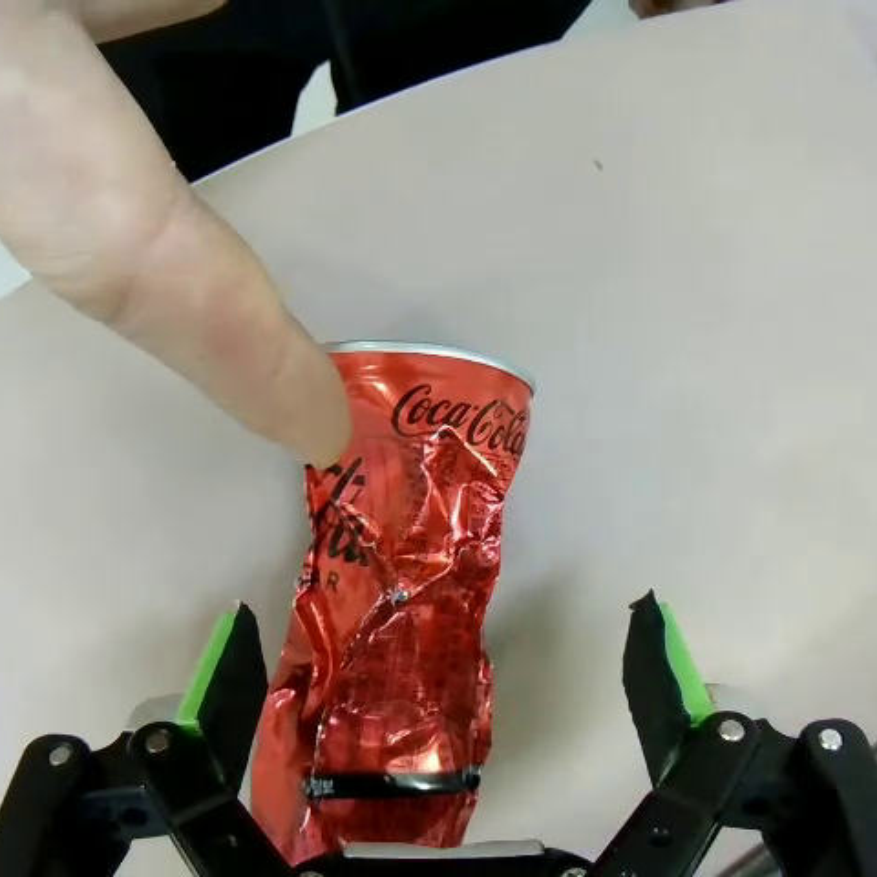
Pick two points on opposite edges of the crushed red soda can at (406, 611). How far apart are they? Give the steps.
Real size ≈ 4.2 cm
Edge pixels: (294, 592), (481, 624)
Size in the image = √((481 − 294)² + (624 − 592)²) = 190 px
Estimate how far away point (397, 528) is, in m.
0.13
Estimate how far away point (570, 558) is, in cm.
18.0
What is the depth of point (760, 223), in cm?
19.1
